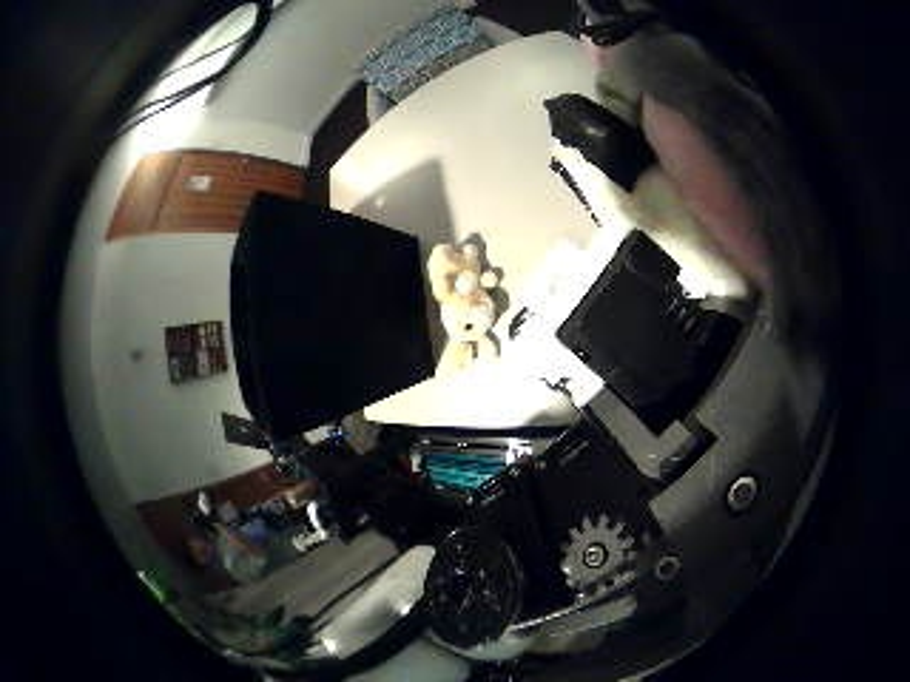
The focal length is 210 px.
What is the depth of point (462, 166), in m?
0.325
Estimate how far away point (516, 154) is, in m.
0.273
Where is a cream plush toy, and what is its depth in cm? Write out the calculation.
Pixel: (462, 285)
Opposite edges: (460, 249), (469, 363)
Size in pixels = sqrt((469 - 460)^2 + (363 - 249)^2) = 114 px
Physical size ≈ 16.8 cm
Distance from the camera = focal length * physical size / size in pixels = 210 * 16.8 / 114 = 30.9 cm
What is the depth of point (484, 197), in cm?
31.3
